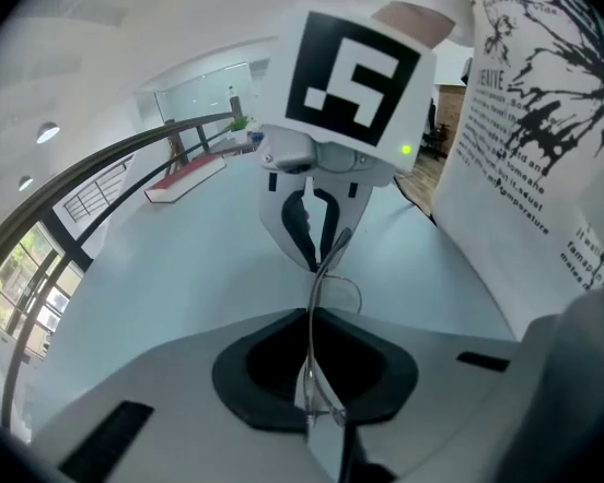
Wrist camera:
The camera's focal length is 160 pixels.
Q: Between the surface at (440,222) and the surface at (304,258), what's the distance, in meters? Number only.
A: 0.225
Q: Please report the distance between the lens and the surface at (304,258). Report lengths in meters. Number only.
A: 0.171
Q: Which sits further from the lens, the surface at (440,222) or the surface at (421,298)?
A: surface at (440,222)
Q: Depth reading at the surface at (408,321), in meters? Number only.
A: 0.136
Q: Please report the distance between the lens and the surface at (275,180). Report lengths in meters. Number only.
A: 0.127
